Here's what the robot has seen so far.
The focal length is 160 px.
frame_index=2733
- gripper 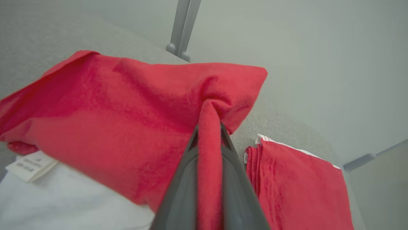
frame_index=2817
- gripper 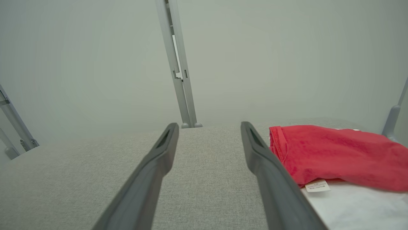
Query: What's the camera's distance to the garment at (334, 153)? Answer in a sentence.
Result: The garment at (334, 153) is at a depth of 236 millimetres.
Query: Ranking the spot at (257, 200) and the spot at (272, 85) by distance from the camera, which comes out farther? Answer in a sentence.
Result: Between the spot at (257, 200) and the spot at (272, 85), the one lying at greater depth is the spot at (272, 85).
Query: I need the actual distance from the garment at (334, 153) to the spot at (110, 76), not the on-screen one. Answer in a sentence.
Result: The Euclidean distance from the garment at (334, 153) to the spot at (110, 76) measures 860 millimetres.
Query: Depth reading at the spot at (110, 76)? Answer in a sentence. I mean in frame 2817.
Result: In camera coordinates, the spot at (110, 76) has a depth of 747 millimetres.
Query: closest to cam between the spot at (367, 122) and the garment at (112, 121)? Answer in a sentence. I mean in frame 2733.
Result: The spot at (367, 122) and the garment at (112, 121) differ in depth, and the closer of them is the garment at (112, 121).
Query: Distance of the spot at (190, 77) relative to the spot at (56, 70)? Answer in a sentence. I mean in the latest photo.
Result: The actual distance between the spot at (56, 70) and the spot at (190, 77) is close to 676 millimetres.
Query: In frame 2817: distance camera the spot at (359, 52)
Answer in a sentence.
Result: The camera is separated from the spot at (359, 52) by 601 millimetres.
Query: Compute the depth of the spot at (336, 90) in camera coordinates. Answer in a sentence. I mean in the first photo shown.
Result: The spot at (336, 90) sits 550 millimetres from the camera.
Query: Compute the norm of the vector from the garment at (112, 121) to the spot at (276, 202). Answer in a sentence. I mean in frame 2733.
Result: The estimated distance from the spot at (276, 202) to the garment at (112, 121) is 191 millimetres.
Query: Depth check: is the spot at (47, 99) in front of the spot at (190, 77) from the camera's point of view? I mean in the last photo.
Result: No.
